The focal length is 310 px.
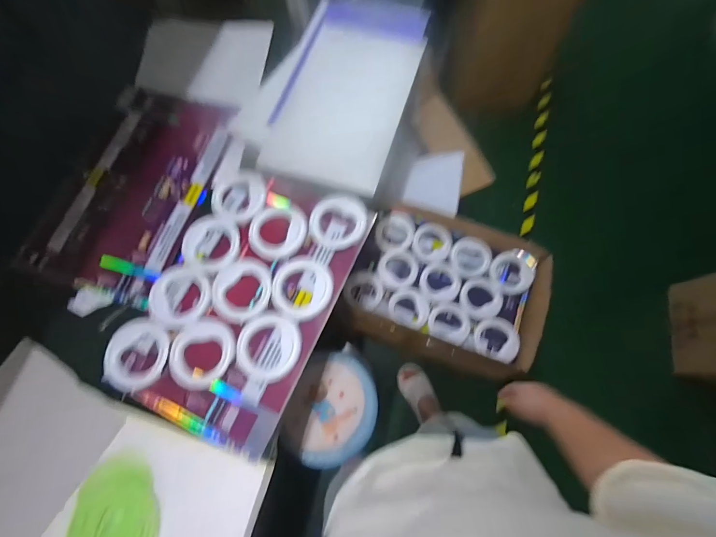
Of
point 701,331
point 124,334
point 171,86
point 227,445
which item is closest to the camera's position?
point 227,445

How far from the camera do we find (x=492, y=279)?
1.038 meters

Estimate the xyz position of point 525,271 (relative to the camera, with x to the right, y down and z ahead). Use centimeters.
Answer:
(55.6, 0.9, 103.1)

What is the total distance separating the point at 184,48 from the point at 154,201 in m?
0.628

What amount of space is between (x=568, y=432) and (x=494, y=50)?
68.97 inches

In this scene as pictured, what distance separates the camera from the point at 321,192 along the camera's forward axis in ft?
2.540

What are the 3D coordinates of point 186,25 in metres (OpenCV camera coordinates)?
(-0.571, -0.810, 1.035)

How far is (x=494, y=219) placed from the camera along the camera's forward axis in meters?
1.783

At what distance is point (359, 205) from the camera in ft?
2.439

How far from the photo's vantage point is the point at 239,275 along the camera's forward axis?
0.698 meters

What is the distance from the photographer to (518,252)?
40.30 inches

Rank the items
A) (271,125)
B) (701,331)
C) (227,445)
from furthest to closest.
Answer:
(701,331) > (271,125) > (227,445)

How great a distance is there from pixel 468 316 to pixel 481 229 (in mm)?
308

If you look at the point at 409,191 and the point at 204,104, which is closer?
the point at 204,104

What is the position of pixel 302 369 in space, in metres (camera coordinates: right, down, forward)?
(-0.114, 0.206, 0.634)

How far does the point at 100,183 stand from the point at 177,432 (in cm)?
66.5

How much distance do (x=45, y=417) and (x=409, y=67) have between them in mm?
1267

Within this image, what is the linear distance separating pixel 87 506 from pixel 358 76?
1121mm

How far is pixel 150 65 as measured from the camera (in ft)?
3.282

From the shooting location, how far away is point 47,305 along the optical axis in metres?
0.755

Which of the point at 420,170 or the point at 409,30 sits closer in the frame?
the point at 409,30

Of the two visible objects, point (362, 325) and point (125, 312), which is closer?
point (125, 312)

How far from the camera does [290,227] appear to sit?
72.1 centimetres
